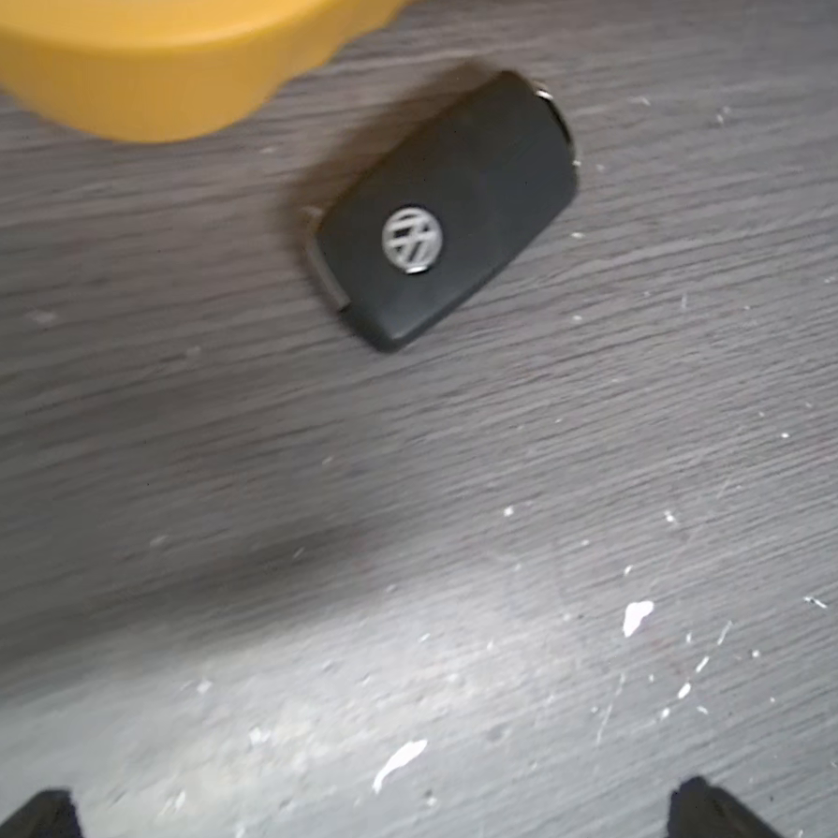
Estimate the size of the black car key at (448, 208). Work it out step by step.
Real size ≈ 6.4 cm
Opposite edges: (339, 302), (559, 114)
Size in pixels = √((559 − 339)² + (302 − 114)²) = 289 px
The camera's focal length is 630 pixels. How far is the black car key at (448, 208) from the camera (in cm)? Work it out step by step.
Depth = focal length × real size / size in pixels = 630 × 6.4 / 289 = 14.0 cm
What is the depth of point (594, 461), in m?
0.168
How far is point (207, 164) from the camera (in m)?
0.136
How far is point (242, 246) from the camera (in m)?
0.140
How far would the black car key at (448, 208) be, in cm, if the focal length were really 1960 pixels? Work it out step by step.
Depth = focal length × real size / size in pixels = 1960 × 6.4 / 289 = 43.4 cm
